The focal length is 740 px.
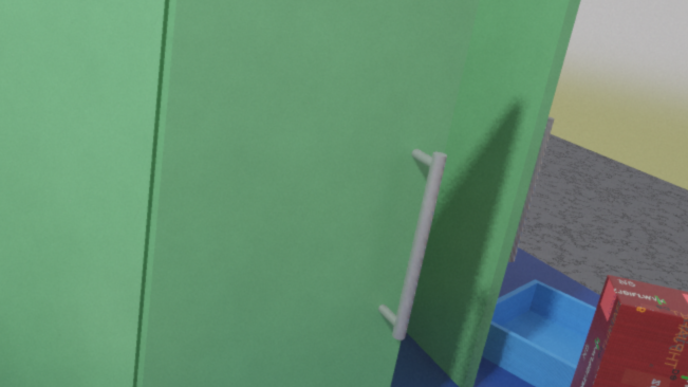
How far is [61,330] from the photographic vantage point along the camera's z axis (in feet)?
1.931

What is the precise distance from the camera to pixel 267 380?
0.616 meters

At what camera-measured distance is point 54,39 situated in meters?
0.515

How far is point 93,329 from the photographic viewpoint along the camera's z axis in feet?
1.876

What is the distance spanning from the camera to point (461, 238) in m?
0.829

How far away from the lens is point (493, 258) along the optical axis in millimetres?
782

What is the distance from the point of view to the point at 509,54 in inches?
29.72

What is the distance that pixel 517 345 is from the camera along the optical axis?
0.878 meters

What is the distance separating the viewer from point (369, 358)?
0.666m

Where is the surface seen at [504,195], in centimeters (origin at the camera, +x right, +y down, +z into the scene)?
(16.5, 0.2, 76.5)
